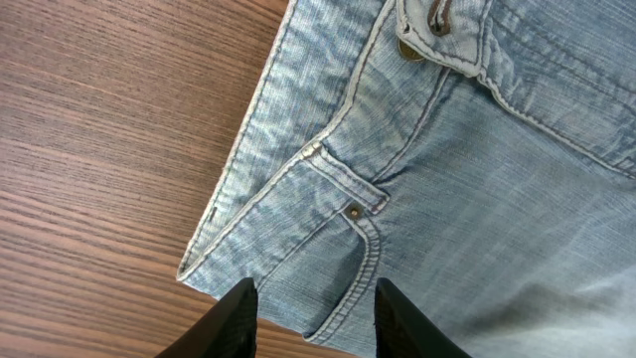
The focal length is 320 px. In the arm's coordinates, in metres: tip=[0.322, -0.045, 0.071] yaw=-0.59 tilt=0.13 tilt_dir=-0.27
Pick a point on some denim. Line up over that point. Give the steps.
Denim: pixel (471, 142)
Going straight down, the gripper lands at: (298, 191)
Offset right in the picture ≈ 0.089 m
Offset up in the picture ≈ 0.021 m
Picture right, in the arm's axes = (cos(yaw), sin(yaw)) = (cos(-0.59), sin(-0.59)) = (0.831, -0.556)
Picture up, in the arm's axes = (-sin(yaw), cos(yaw)) = (0.556, 0.831)
Move = offset right × picture right + offset up × picture up = 0.089 × (0.831, -0.556) + 0.021 × (0.556, 0.831) = (0.086, -0.032) m
Goal = tip + move = (0.322, -0.045) + (0.086, -0.032) = (0.408, -0.077) m
Length of the move = √(0.086² + (-0.032)²) = 0.092 m
Already lined up (within 0.02 m)? 0.092 ≥ 0.02, so no
